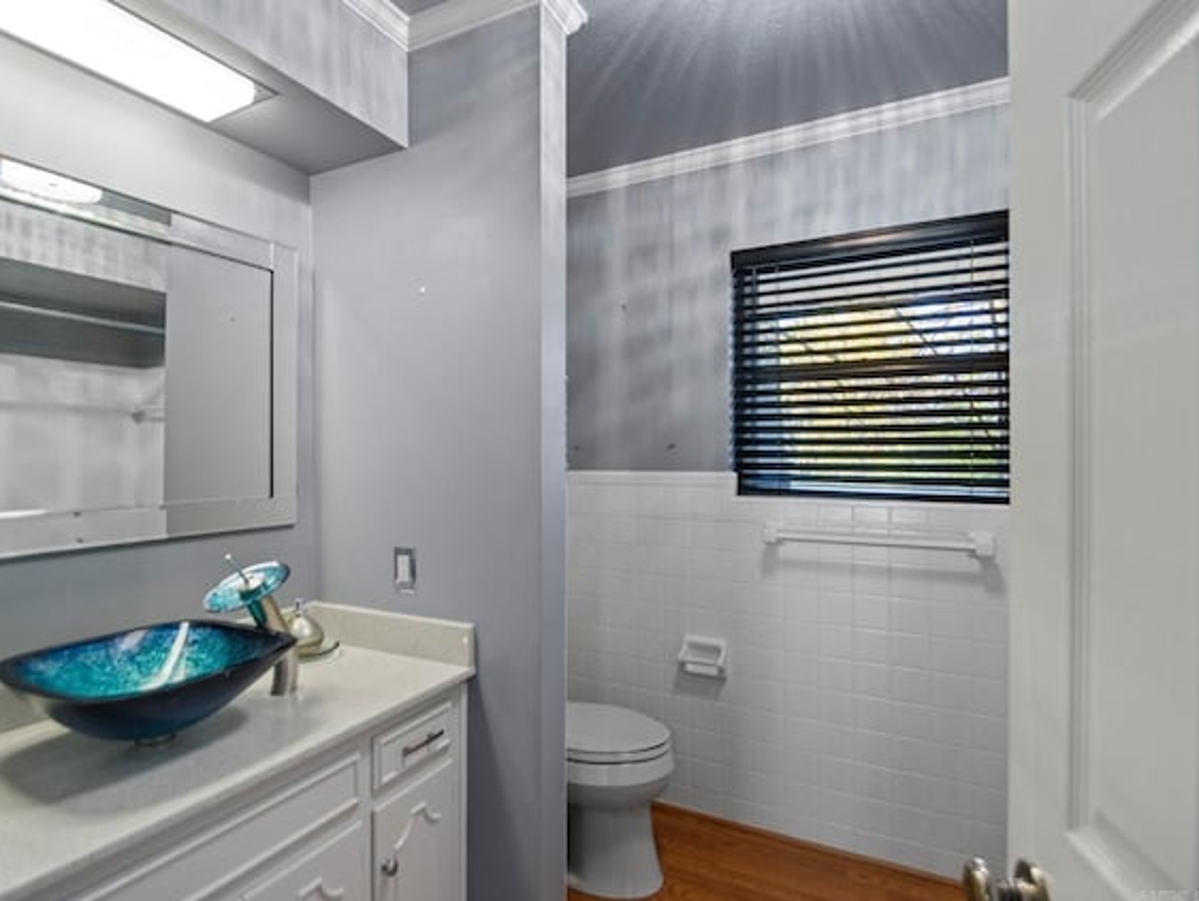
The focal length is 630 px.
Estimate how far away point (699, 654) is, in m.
2.361
